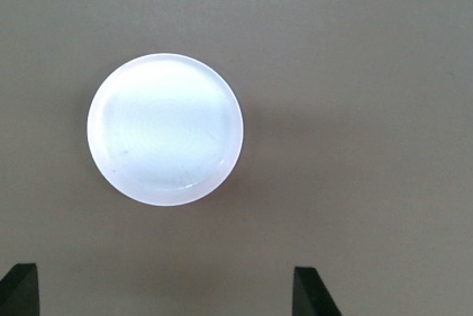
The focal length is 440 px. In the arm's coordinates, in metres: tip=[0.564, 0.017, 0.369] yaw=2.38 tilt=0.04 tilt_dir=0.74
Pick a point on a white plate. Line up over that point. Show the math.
White plate: at (164, 116)
Where the gripper would land: (187, 120)
Gap right in the picture ≈ -0.027 m
Gap up in the picture ≈ 0.005 m
Picture right, in the arm's axes = (cos(yaw), sin(yaw)) = (cos(2.38), sin(2.38)) = (-0.724, 0.690)
Picture up, in the arm's axes = (-sin(yaw), cos(yaw)) = (-0.690, -0.724)
Move = gap right × picture right + gap up × picture up = -0.027 × (-0.724, 0.690) + 0.005 × (-0.690, -0.724) = (0.016, -0.022) m
Target = tip + move = (0.564, 0.017) + (0.016, -0.022) = (0.580, -0.005) m
Distance to move = √(0.016² + (-0.022)²) = 0.027 m
Lined up before the move (within 0.02 m)? 0.027 ≥ 0.02, so no
